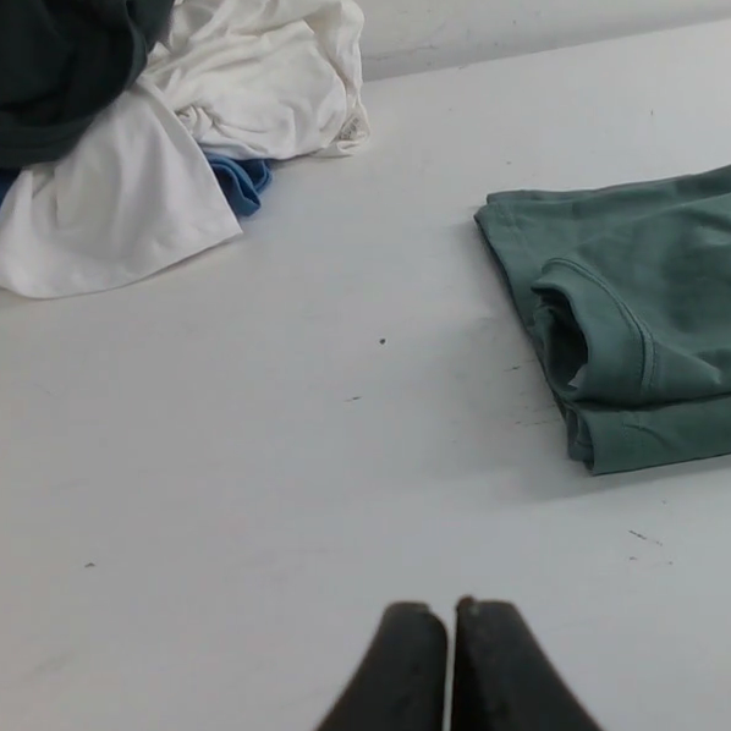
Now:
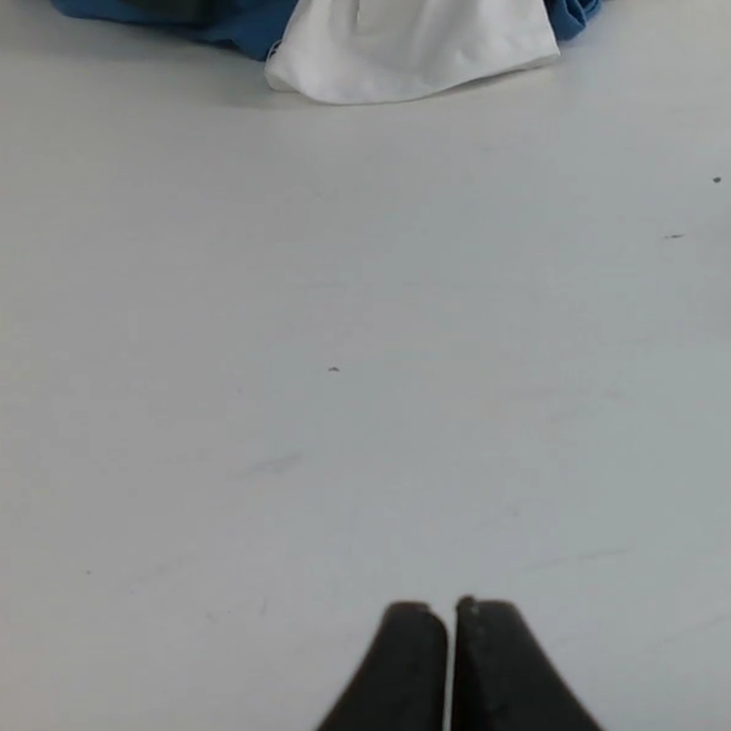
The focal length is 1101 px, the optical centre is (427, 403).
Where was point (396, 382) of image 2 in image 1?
[141, 567]
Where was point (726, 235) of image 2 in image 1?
[392, 392]
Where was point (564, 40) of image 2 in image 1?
[244, 217]
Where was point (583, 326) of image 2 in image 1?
[288, 492]
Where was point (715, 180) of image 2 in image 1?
[380, 341]
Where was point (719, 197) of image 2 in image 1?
[384, 357]
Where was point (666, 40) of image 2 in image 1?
[330, 206]
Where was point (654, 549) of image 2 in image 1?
hidden
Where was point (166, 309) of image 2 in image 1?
out of view
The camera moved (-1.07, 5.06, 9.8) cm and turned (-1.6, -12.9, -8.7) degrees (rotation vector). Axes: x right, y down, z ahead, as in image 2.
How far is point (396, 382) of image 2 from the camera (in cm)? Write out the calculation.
Same point in image 1: (141, 567)
Lens distortion: small
With the camera's turn undone = (141, 567) rotated by (1.6, 12.9, 8.7) degrees = (376, 506)
Shift in y = 506 - 382 = 124 px
Pixels from centre = 506 - 403 = 103 px
Depth = (focal length * move down - pixels from centre * move ahead) / shift = (1101 * 5.06 - 103 * 9.8) / 124 = (5571.06 - 1009.4) / 124 = 4561.66 / 124 = 36.8 cm
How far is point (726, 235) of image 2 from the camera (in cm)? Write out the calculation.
Same point in image 1: (392, 392)
Lens distortion: small
With the camera's turn undone = (392, 392) rotated by (1.6, 12.9, 8.7) degrees = (646, 375)
Shift in y = 375 - 235 = 140 px
Pixels from centre = 375 - 403 = -28 px
Depth = (focal length * move down - pixels from centre * move ahead) / shift = (1101 * 5.06 - (-28) * 9.8) / 140 = (5571.06 - (-274.4)) / 140 = 5845.46 / 140 = 41.8 cm
